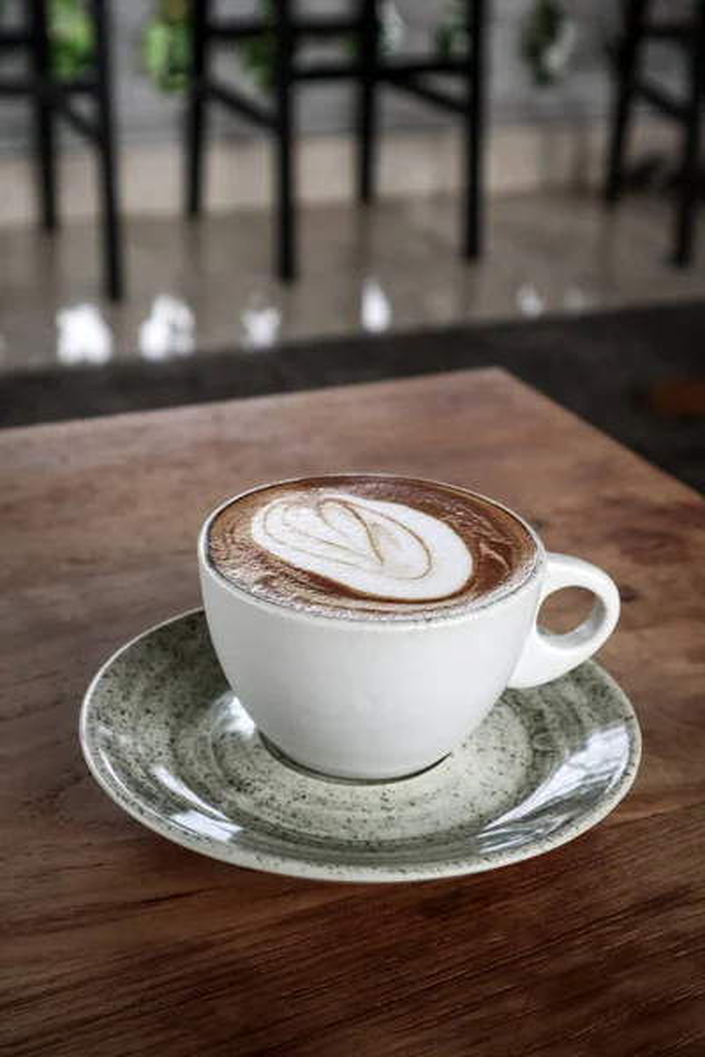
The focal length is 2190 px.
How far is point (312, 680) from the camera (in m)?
0.589
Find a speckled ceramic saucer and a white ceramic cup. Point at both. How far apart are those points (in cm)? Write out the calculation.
Speckled ceramic saucer: pixel (351, 825), depth ~ 59.9 cm
White ceramic cup: pixel (392, 666), depth ~ 58.2 cm
Offset in the image plane ~ 4.6 cm
Depth offset = 59.9 - 58.2 = 1.7 cm
Total distance = sqrt(offset in the image plane**2 + depth offset**2) = sqrt(4.6**2 + 1.7**2) = 4.9 cm
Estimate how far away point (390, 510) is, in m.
0.637
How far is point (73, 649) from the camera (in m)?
0.712
